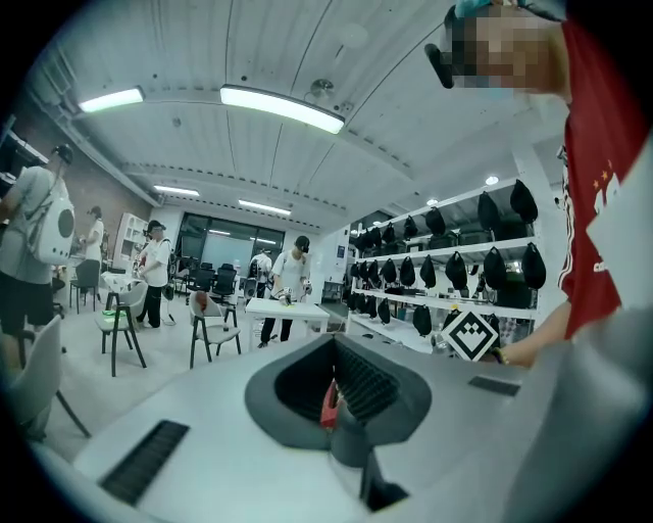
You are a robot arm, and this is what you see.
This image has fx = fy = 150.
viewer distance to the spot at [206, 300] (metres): 1.39
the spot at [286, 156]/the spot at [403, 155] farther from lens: spot at [286, 156]
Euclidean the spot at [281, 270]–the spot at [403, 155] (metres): 2.31
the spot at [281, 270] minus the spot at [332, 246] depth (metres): -3.05
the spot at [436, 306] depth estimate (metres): 1.04
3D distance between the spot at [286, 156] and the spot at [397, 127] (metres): 1.66
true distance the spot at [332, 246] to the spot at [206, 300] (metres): 3.94
